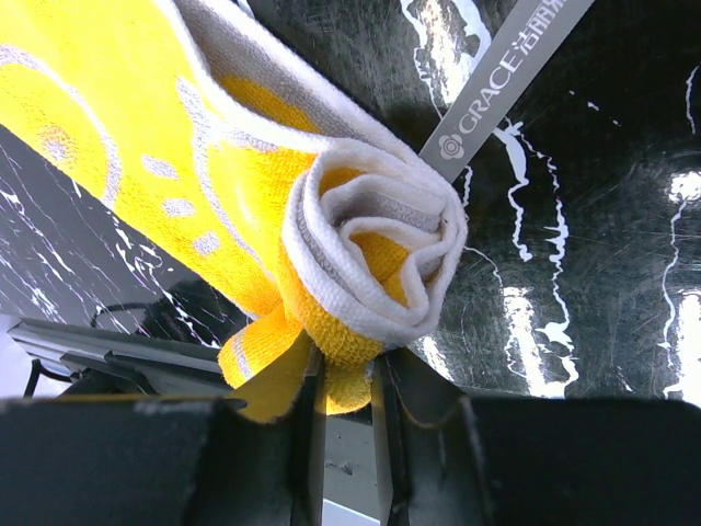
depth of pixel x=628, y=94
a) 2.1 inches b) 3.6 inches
b)
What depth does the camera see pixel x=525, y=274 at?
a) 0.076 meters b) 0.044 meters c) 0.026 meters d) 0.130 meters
d)
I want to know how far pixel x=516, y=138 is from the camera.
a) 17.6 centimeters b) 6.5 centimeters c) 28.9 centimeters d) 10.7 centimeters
d)
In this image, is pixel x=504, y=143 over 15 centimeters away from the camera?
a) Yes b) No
b)
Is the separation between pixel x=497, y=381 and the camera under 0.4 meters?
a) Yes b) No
a)
